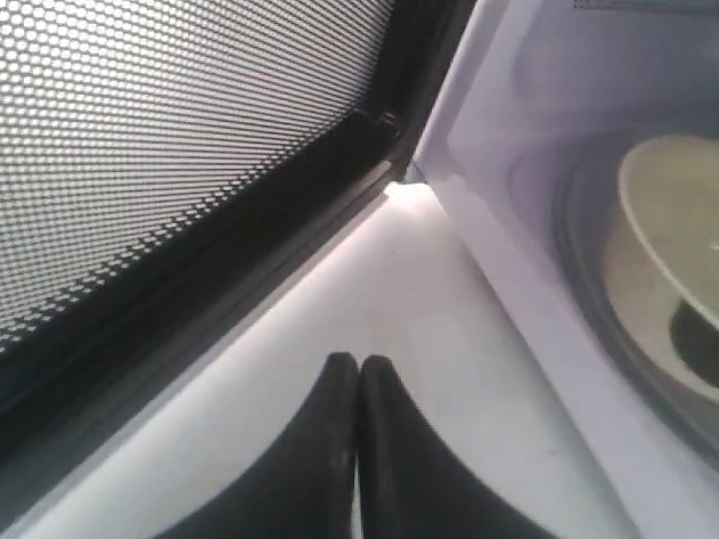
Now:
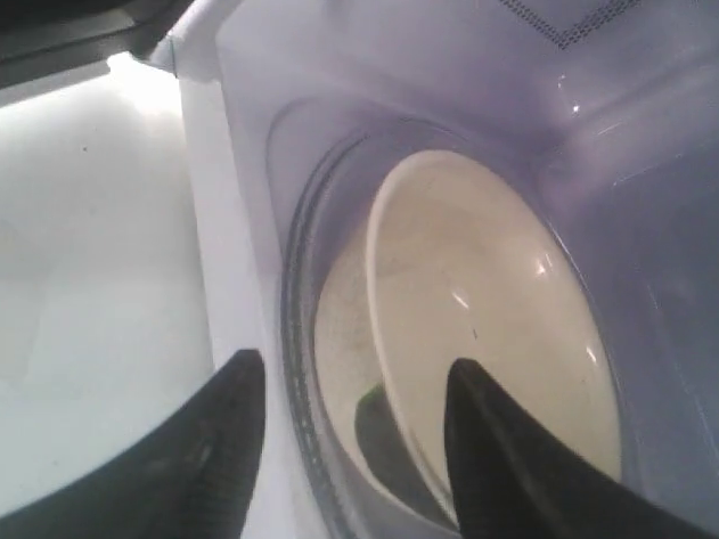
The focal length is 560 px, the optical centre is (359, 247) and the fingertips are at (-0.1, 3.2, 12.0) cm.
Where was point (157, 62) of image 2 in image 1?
[410, 180]
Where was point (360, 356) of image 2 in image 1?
[656, 289]
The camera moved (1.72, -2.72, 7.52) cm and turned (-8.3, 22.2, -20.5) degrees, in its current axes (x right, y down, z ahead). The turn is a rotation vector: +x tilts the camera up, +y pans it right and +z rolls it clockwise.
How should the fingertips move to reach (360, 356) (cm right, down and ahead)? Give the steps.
In image 1: (656, 289)
Lens distortion: small
Corrected for the turn = (656, 289) rotated by (8.3, -22.2, 20.5) degrees = (402, 262)
Parallax in y = 262 − 356 = -94 px
Pixels from centre = 262 − 247 = 15 px
Depth = (focal length × move down − pixels from centre × move ahead) ÷ parallax = (560 × (-2.72) − 15 × 7.52) ÷ (-94) = (-1523.2 − 112.8) ÷ (-94) = -1636 ÷ (-94) = 17.4 cm
Right of the camera = (x − centre x) × depth ÷ focal length = (360 − 359) × 17.4 ÷ 560 = 0.0 cm
Down from the camera = (y − centre y) × depth ÷ focal length = (356 − 247) × 17.4 ÷ 560 = 3.4 cm
Offset = (right, down, depth) − fingertips = (0.0, 3.4, 17.4) − (-0.1, 3.2, 12.0) = (0.1, 0.2, 5.4) cm
Between the fingers? no
